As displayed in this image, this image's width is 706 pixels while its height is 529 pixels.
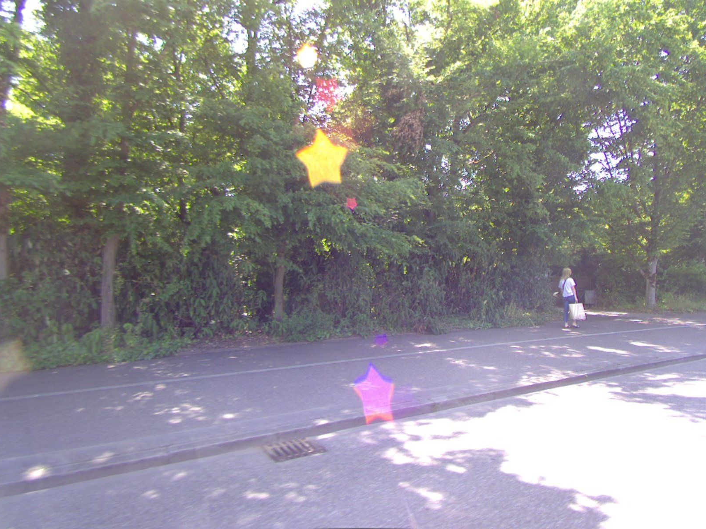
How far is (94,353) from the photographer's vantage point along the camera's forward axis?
24.6 ft

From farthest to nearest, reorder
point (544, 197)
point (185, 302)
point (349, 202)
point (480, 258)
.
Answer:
point (544, 197) → point (480, 258) → point (185, 302) → point (349, 202)

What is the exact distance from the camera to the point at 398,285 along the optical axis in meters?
12.2

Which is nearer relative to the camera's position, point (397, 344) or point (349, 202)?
point (349, 202)

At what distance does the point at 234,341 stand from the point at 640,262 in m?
20.7

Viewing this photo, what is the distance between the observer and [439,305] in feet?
39.2

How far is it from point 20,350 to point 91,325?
1.17 meters

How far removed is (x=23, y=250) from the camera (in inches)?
315

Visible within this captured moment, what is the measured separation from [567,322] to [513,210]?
13.4 feet

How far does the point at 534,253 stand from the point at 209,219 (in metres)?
11.2

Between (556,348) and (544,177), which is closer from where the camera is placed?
(556,348)

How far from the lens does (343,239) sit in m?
8.45

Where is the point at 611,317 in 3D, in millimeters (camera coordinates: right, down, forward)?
(8557, 1675, 14128)

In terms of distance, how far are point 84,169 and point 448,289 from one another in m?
10.2

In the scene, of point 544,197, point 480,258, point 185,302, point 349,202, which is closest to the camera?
point 349,202

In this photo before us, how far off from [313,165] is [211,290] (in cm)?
317

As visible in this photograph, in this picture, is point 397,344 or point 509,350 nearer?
point 509,350

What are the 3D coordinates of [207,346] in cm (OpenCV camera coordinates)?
(-280, 152, 844)

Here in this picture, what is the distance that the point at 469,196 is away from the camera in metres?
14.1

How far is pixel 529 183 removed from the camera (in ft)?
43.0

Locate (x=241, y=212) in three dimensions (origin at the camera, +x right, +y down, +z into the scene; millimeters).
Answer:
(-2108, -951, 8271)

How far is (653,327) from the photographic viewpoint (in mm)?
11620

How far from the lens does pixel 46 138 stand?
26.2 ft
